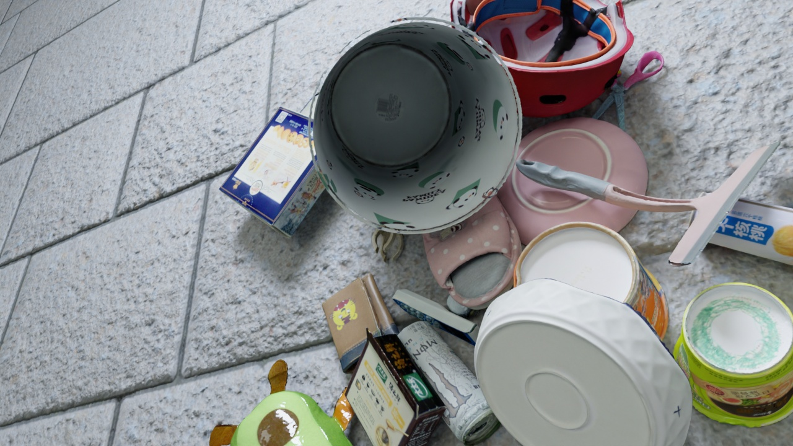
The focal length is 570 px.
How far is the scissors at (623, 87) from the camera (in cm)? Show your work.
Opposite edges: (661, 55), (618, 126)
Real size across the line of sight ≈ 10.9 cm
Apparent size = sqrt((661 - 618)^2 + (126 - 55)^2) = 83 px
Distance from the camera = focal length * real size / apparent size = 570 * 10.9 / 83 = 74.9 cm
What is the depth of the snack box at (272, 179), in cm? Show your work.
Opposite edges: (306, 117), (241, 206)
Real size across the line of sight ≈ 17.8 cm
Apparent size = sqrt((306 - 241)^2 + (206 - 117)^2) = 110 px
Distance from the camera = focal length * real size / apparent size = 570 * 17.8 / 110 = 92.2 cm
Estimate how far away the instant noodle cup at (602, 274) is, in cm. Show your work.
Opposite edges: (519, 257), (668, 311)
Real size across the line of sight ≈ 16.6 cm
Apparent size = sqrt((668 - 519)^2 + (311 - 257)^2) = 158 px
Distance from the camera = focal length * real size / apparent size = 570 * 16.6 / 158 = 59.9 cm
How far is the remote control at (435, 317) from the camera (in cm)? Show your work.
Opposite edges: (394, 294), (477, 334)
Real size across the line of sight ≈ 11.4 cm
Apparent size = sqrt((477 - 394)^2 + (334 - 294)^2) = 92 px
Distance from the camera = focal length * real size / apparent size = 570 * 11.4 / 92 = 70.6 cm
